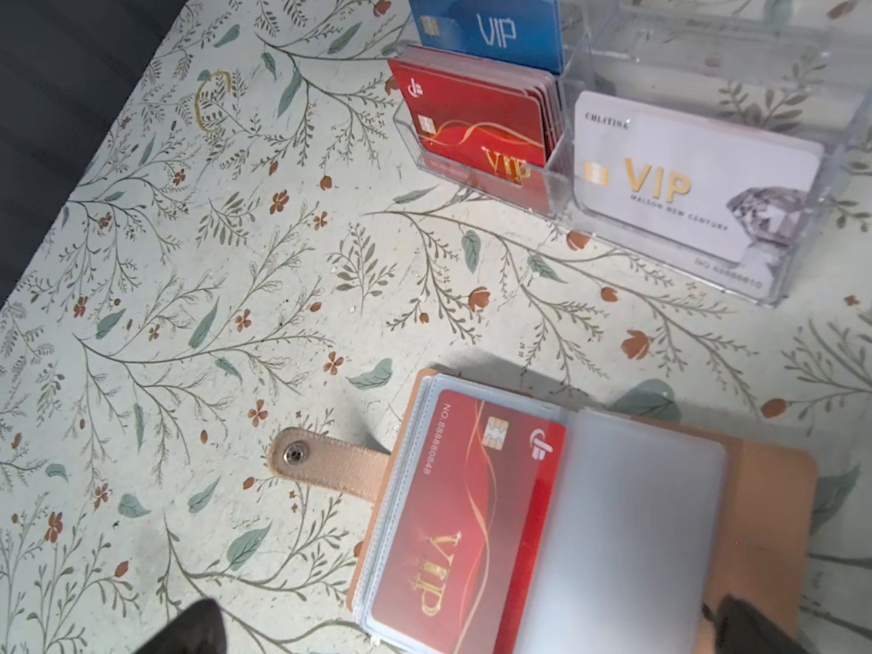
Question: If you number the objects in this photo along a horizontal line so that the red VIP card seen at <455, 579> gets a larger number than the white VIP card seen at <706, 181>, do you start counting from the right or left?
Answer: right

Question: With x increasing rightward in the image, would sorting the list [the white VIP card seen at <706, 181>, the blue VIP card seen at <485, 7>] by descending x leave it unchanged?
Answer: yes

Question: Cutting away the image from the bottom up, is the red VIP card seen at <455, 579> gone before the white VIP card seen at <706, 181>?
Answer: yes

